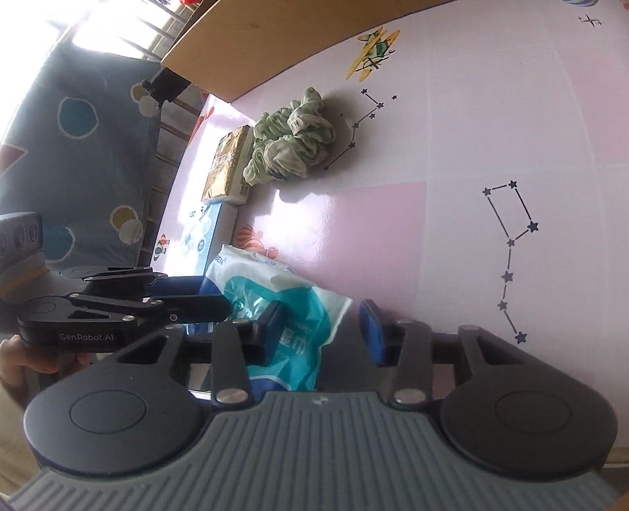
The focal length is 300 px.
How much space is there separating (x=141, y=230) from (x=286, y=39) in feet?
4.417

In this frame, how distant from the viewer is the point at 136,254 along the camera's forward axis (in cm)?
131.9

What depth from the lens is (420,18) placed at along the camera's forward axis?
21.7cm

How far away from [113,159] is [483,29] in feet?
4.878

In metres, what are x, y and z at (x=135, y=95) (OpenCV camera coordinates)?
(-0.908, -0.797, 1.174)

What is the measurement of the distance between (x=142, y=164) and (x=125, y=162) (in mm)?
103

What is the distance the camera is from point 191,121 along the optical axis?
61.43 inches

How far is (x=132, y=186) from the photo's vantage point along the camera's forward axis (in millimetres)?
1260

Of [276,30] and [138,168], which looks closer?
[276,30]

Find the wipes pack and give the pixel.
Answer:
(267,281)

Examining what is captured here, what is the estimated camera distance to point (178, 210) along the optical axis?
0.428 meters

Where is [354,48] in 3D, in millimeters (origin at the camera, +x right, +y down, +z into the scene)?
(43, -223, 270)

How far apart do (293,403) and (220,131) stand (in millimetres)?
434

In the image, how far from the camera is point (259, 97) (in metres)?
0.368

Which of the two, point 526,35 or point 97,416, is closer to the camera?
point 97,416

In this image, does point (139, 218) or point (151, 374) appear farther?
point (139, 218)

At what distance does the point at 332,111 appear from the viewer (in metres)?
0.270

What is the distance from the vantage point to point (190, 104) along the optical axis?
1.514 m
